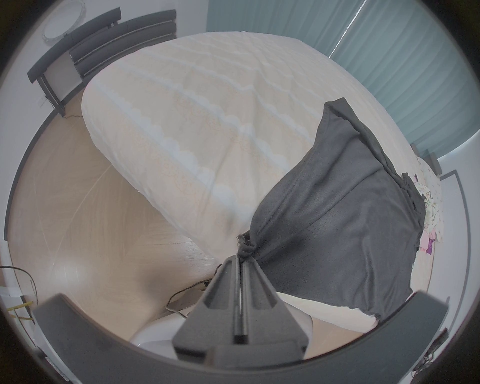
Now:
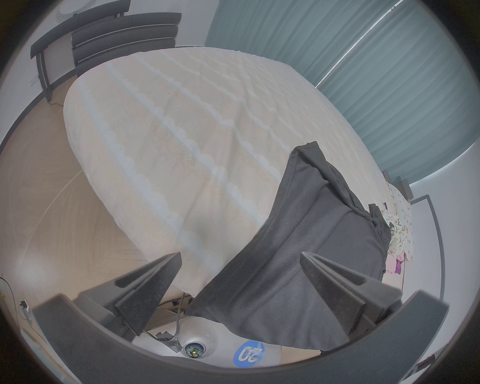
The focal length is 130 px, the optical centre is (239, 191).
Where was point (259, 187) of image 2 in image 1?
[288, 143]
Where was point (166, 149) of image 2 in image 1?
[191, 114]
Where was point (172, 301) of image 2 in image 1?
[204, 282]
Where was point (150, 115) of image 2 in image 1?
[171, 90]
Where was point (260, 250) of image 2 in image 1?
[297, 203]
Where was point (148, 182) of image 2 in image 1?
[176, 143]
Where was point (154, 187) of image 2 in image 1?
[183, 146]
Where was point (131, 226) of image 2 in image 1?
[161, 187]
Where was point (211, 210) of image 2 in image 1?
[242, 163]
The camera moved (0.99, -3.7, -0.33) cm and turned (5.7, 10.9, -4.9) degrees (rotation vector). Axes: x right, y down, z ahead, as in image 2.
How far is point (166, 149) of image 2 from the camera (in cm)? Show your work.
In image 1: (191, 114)
Lens distortion: too large to triangulate
Estimated depth ≈ 14.2 cm
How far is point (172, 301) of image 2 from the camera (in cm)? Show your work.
In image 1: (204, 282)
Lens distortion: too large to triangulate
Estimated depth ≈ 36.8 cm
